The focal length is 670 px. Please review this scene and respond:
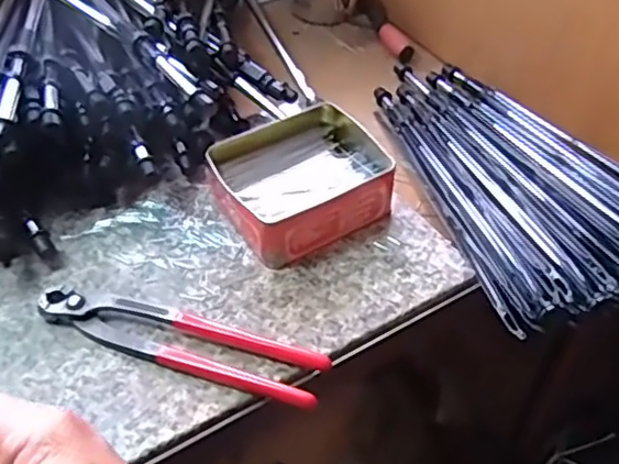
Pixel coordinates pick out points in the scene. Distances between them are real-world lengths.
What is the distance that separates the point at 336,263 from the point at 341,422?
0.682 m

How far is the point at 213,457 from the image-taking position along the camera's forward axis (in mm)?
1068

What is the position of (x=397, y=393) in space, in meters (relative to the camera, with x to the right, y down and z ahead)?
(0.153, 0.280, 1.151)

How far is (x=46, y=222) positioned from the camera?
54.2 cm

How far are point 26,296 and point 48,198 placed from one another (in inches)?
3.31

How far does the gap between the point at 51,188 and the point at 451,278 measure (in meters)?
0.316

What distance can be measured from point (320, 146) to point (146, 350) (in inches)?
8.70

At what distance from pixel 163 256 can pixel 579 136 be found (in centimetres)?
38.6

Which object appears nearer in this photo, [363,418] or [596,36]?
[596,36]

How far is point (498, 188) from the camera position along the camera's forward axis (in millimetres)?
538

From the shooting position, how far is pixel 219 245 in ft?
1.719

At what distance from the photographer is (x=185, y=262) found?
51.5 cm

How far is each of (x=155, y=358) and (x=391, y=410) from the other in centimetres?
77.7

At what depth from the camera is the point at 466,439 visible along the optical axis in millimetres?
1028

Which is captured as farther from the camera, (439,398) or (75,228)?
(439,398)

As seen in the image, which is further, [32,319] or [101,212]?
[101,212]

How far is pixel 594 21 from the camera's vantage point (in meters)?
0.550

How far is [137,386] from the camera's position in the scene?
443 millimetres

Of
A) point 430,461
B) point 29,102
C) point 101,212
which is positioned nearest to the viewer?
point 29,102

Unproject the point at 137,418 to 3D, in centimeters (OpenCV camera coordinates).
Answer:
(-10.7, 11.7, 42.9)

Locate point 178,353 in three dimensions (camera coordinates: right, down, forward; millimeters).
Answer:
(-86, 81, 452)

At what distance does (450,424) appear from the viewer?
105.6 centimetres

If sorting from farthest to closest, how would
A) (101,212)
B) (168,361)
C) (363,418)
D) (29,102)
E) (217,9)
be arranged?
1. (363,418)
2. (217,9)
3. (101,212)
4. (29,102)
5. (168,361)
